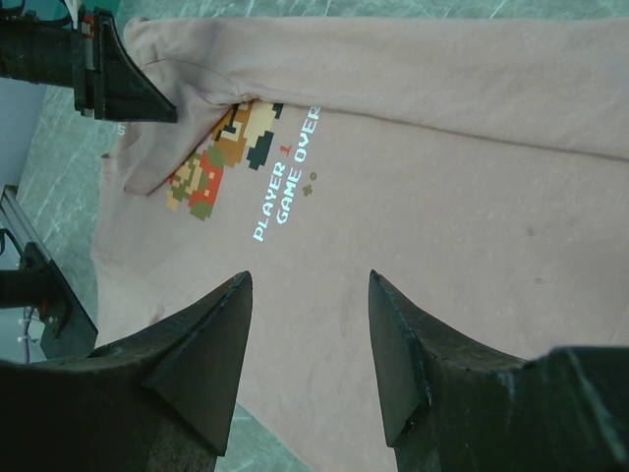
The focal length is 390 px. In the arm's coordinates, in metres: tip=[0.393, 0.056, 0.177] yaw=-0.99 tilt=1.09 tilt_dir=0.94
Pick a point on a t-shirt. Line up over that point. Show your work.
T-shirt: pixel (446, 156)
Where the gripper would land: (440, 278)
Gap right in the picture: about 0.007 m
Gap up in the picture: about 0.090 m
Picture right, in the arm's axes = (cos(yaw), sin(yaw)) = (cos(-0.99), sin(-0.99)) = (0.549, -0.836)
Picture up, in the arm's axes = (-sin(yaw), cos(yaw)) = (0.836, 0.549)
Move = gap right * picture right + gap up * picture up = 0.007 * (0.549, -0.836) + 0.090 * (0.836, 0.549) = (0.079, 0.044) m
New position = tip + move = (0.393, 0.056) + (0.079, 0.044) = (0.472, 0.100) m
Distance to move = sqrt(0.079^2 + 0.044^2) = 0.090 m
Lined up before the move (within 0.02 m)? 0.090 >= 0.02, so no
